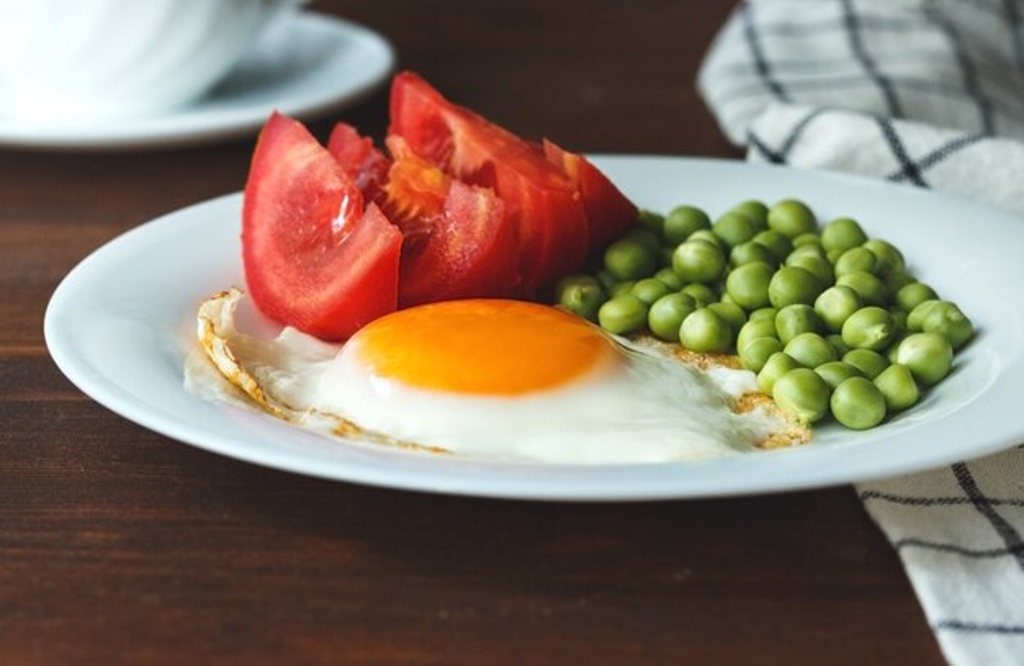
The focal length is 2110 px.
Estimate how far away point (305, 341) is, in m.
0.359
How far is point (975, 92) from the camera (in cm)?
53.8
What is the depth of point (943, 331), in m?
0.359
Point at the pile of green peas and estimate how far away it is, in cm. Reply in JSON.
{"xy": [779, 305], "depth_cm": 37.7}
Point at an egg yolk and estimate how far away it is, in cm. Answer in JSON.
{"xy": [483, 346], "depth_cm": 33.3}
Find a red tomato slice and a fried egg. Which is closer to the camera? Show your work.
Red tomato slice: at (314, 238), depth ≈ 37.3 cm
Fried egg: at (486, 388), depth ≈ 32.5 cm
Depths: 32.5 < 37.3
Answer: fried egg
